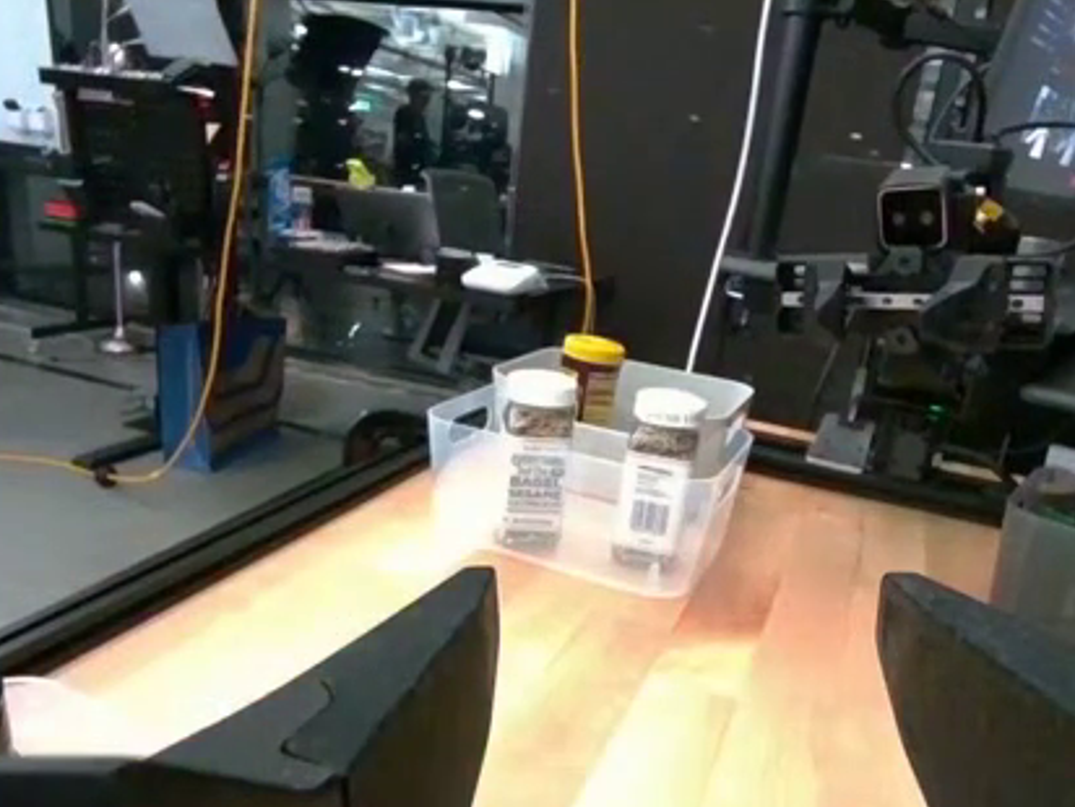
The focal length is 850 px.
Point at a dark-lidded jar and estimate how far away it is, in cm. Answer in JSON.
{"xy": [542, 389], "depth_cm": 54.2}
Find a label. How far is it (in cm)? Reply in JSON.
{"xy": [657, 477], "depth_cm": 50.4}
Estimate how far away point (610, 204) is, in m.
2.223
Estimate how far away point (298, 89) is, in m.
3.408
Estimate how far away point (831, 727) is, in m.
0.418
